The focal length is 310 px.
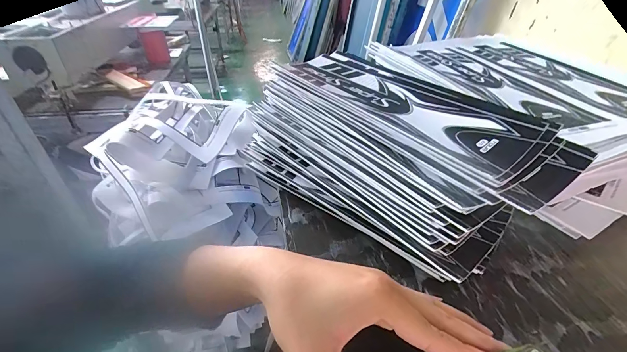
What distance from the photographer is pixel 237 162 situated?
0.55 meters

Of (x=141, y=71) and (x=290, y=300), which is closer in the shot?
(x=290, y=300)

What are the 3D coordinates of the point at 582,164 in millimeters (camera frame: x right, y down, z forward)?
(188, -8, 216)

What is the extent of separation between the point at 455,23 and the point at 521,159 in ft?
3.96

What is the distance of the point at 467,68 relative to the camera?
0.41 meters

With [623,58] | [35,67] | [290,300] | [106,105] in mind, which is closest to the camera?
[290,300]

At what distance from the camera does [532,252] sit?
29.6 centimetres

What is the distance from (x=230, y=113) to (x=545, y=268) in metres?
0.47

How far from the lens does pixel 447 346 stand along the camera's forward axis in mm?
193

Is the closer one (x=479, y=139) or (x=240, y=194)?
(x=479, y=139)

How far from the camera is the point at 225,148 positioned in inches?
22.07

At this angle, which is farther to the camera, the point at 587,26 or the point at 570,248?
the point at 587,26

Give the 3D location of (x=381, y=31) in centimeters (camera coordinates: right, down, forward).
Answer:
(34.4, -73.3, 155.9)

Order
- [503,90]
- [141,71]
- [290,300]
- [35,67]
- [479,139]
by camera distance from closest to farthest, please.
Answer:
[290,300] < [479,139] < [503,90] < [35,67] < [141,71]

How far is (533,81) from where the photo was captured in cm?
38.5

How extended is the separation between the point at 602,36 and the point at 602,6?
7.3 centimetres

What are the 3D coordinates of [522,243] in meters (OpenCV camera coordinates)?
(0.206, 0.066, 0.305)

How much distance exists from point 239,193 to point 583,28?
3.454 feet

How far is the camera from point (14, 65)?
45.19 inches

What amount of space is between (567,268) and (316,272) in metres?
0.24

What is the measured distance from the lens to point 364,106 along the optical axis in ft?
0.96

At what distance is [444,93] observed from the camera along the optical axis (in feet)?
0.97

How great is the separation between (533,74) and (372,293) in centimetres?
38.3
